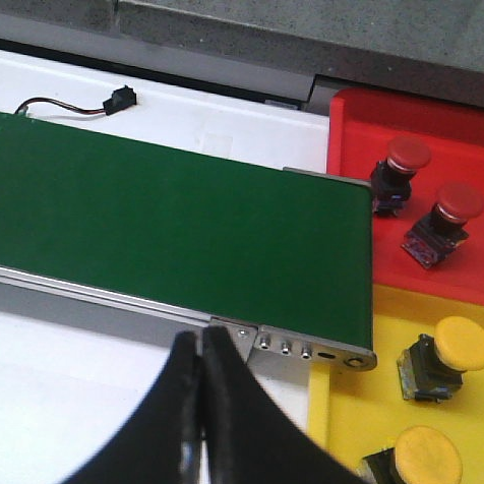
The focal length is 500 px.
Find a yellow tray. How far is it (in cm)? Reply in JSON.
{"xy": [359, 412], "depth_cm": 37.8}
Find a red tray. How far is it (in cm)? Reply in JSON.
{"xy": [477, 146], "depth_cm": 56.2}
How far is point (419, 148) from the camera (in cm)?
44.2
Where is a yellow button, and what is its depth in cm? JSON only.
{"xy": [427, 458], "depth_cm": 28.8}
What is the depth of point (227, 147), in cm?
53.6
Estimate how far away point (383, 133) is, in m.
0.568
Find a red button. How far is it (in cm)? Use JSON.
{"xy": [463, 202], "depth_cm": 40.6}
